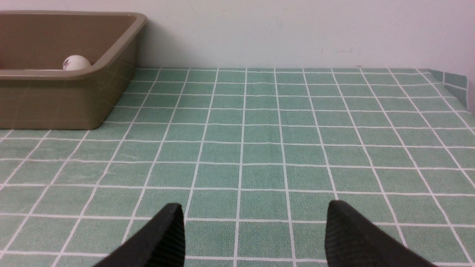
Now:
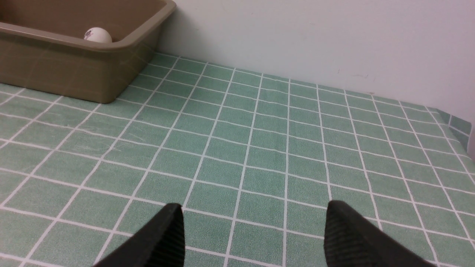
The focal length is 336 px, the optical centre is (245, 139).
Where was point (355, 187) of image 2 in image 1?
[356, 164]
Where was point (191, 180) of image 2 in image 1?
[189, 189]
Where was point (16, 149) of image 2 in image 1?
[12, 192]
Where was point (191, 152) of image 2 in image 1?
[186, 161]
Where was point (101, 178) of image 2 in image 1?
[99, 205]
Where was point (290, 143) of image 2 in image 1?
[284, 132]
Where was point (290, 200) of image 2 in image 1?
[291, 190]
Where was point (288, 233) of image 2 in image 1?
[293, 224]
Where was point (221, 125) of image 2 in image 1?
[212, 128]
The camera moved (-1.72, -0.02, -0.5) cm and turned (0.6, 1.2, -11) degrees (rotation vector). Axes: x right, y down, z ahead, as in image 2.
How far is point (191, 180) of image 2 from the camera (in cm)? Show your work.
Same point in image 1: (189, 189)
Lens distortion: small
Without the rotation = (189, 189) rotated by (-0.6, -1.2, 11) degrees = (173, 180)
Shift in x = 173 - 191 = -18 px
Pixels from centre = 173 - 245 = -72 px
Depth = (focal length * move right - pixels from centre * move ahead) / shift = (336 * (-1.72) - (-72) * (-0.5)) / (-18) = (-577.92 - 36) / (-18) = -613.92 / (-18) = 34.1 cm
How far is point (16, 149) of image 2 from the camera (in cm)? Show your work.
Same point in image 1: (12, 192)
Lens distortion: small
Without the rotation = (12, 192) rotated by (-0.6, -1.2, 11) degrees = (-5, 150)
Shift in x = -5 - 16 = -21 px
Pixels from centre = -5 - 245 = -250 px
Depth = (focal length * move right - pixels from centre * move ahead) / shift = (336 * (-1.72) - (-250) * (-0.5)) / (-21) = (-577.92 - 125) / (-21) = -702.92 / (-21) = 33.5 cm
